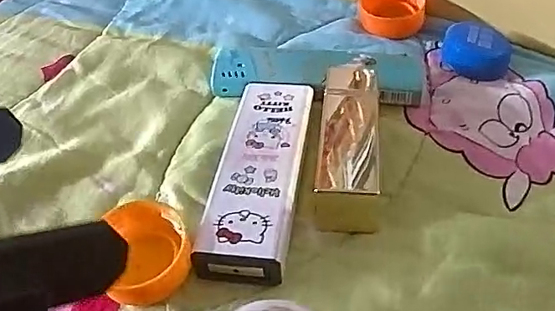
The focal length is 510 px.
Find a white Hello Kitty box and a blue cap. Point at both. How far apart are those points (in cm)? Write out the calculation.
White Hello Kitty box: at (255, 185), depth ≈ 15.2 cm
Blue cap: at (475, 48), depth ≈ 19.6 cm
Difference in the image plane ≈ 10.5 cm
Depth difference = 19.6 - 15.2 = 4.4 cm
Straight-line distance = sqrt(difference in the image plane^2 + depth difference^2) = sqrt(10.5^2 + 4.4^2) = 11.4 cm
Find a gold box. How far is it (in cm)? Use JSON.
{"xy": [349, 160], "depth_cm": 14.8}
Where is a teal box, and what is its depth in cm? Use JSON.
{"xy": [301, 68], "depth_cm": 18.9}
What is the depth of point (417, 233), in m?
0.153
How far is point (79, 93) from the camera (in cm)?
19.9
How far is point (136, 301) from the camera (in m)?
0.134
